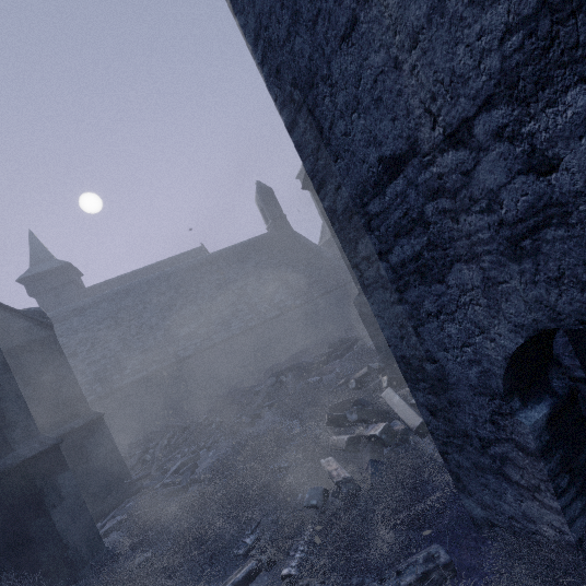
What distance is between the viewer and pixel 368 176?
2543 mm

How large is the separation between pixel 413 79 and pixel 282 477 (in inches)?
231

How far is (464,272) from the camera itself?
2.09 metres

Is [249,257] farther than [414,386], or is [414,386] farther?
[249,257]

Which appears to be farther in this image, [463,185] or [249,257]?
[249,257]

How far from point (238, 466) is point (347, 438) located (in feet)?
10.5

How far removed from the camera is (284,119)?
330cm

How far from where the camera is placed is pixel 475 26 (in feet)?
5.04

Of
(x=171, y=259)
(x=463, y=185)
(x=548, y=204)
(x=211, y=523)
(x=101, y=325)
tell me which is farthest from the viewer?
(x=171, y=259)

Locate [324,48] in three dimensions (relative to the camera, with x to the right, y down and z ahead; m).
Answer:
(0.22, -1.66, 2.46)

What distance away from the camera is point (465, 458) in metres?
2.81

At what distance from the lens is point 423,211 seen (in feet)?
7.21

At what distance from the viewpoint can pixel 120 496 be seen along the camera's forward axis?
8431mm

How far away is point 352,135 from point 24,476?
20.8ft

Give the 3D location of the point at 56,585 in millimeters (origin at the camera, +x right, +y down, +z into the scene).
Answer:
(-3450, 4294, 5128)

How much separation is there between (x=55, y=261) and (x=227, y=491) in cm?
3569

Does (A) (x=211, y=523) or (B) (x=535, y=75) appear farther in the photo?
(A) (x=211, y=523)

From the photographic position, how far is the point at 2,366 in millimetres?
5788

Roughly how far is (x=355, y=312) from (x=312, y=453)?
16636 millimetres

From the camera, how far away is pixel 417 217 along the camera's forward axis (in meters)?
2.27

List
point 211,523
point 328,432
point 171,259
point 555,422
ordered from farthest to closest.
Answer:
1. point 171,259
2. point 328,432
3. point 211,523
4. point 555,422

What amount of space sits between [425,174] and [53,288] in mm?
38387

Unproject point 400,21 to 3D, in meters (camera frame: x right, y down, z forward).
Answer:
(0.56, -1.40, 1.85)
